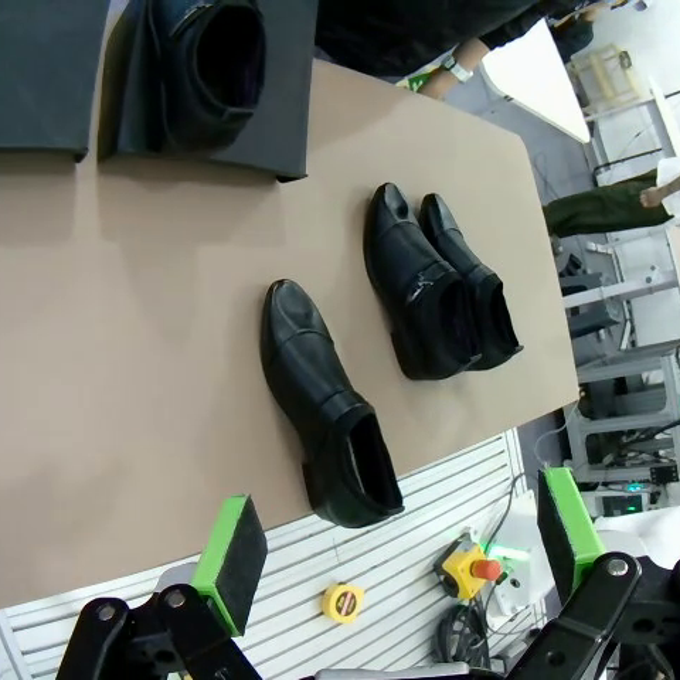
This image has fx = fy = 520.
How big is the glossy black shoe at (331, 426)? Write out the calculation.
Physical size ≈ 26.8 cm
Edge pixels: (279, 280), (366, 525)
Size in pixels = √((366 - 279)² + (525 - 280)²) = 260 px
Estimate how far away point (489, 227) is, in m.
0.90
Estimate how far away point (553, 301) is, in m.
1.03
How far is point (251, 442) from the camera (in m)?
0.51
